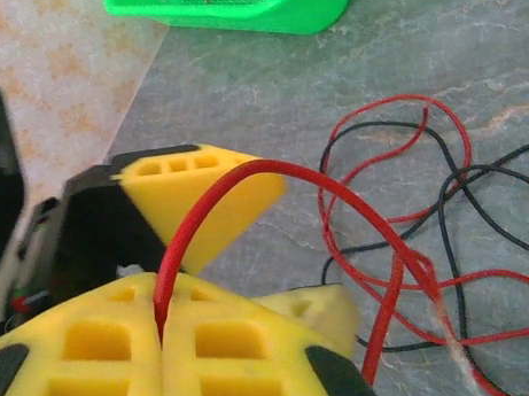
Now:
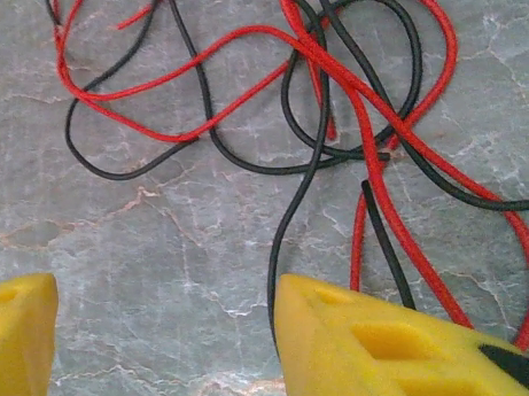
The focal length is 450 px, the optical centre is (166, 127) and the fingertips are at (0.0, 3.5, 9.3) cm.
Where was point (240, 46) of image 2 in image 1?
[503, 285]
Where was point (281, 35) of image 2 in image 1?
out of view
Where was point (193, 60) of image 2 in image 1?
[454, 275]
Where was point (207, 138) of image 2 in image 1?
[458, 347]
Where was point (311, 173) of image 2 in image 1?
out of view
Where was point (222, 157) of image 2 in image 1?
[467, 368]
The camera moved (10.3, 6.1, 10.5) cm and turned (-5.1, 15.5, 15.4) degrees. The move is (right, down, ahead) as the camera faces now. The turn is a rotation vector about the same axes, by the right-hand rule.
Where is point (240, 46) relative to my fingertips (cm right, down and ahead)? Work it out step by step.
Match in image 1: (503, 285)
Lens distortion: small
With the camera's turn undone = (503, 285) rotated by (5.1, -15.5, -15.4) degrees = (358, 158)
Disparity in x = 358 - 240 = 118 px
Pixels from centre = 358 - 166 = 192 px
Depth = (focal length * move right - pixels from centre * move ahead) / disparity = (450 * 10.3 - 192 * 10.5) / 118 = (4635 - 2016) / 118 = 2619 / 118 = 22.2 cm
Right of the camera = (x - centre x) * depth / focal length = (240 - 166) * 22.2 / 450 = 3.7 cm
Down from the camera = (y - centre y) * depth / focal length = (46 - 127) * 22.2 / 450 = -4.0 cm
From the fingertips = (right, down, depth) - fingertips = (3.7, -4.0, 22.2) - (0.0, 3.5, 9.3) = (3.7, -7.5, 12.9) cm
Would closing now pinch that exact spot? no
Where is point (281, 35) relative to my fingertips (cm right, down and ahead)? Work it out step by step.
Match in image 1: out of view, so can't triangulate
Estimated depth ≈ 19.5 cm
Right of the camera = (x - centre x) * depth / focal length = (281 - 166) * 19.5 / 450 = 5.0 cm
Down from the camera = (y - centre y) * depth / focal length = (35 - 127) * 19.5 / 450 = -4.0 cm
From the fingertips = (right, down, depth) - fingertips = (5.0, -4.0, 19.5) - (0.0, 3.5, 9.3) = (5.0, -7.5, 10.2) cm
Would closing now pinch that exact spot? no
